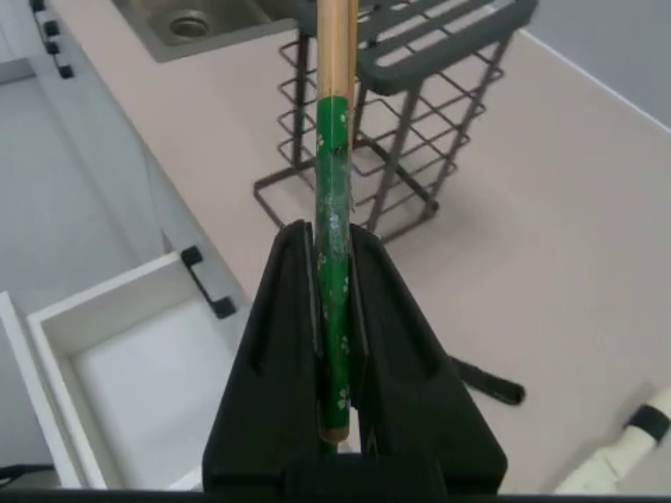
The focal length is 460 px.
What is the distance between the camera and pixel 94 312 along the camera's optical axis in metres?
0.684

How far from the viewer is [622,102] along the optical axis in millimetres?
690

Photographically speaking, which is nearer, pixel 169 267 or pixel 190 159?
pixel 190 159

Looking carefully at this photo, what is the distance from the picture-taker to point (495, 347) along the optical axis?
1.434 ft

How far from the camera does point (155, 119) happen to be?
1.605ft

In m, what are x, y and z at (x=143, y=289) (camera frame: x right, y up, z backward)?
(-0.314, -0.062, -0.719)

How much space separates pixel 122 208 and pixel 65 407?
54.8 cm

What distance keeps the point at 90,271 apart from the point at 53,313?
63.8cm

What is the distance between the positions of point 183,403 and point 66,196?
913mm

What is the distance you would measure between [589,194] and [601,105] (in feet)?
0.634

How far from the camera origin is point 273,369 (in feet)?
0.273

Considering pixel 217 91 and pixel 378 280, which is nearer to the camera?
pixel 378 280

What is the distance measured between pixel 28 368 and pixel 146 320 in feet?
0.806

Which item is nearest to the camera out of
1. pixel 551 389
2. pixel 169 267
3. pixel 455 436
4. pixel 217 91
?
pixel 455 436

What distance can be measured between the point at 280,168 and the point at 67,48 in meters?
0.479

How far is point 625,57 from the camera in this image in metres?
0.660

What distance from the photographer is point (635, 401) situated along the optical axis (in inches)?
17.52

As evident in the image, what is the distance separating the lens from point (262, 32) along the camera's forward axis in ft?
2.089

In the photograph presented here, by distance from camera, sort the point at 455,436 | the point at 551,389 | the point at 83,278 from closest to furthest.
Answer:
the point at 455,436 → the point at 551,389 → the point at 83,278

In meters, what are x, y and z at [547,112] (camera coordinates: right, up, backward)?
(0.298, 0.199, -0.681)

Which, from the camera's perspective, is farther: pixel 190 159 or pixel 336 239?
pixel 190 159

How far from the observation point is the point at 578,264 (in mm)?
527

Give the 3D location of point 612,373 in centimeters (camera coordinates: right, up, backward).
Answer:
(25.9, -11.5, -45.7)
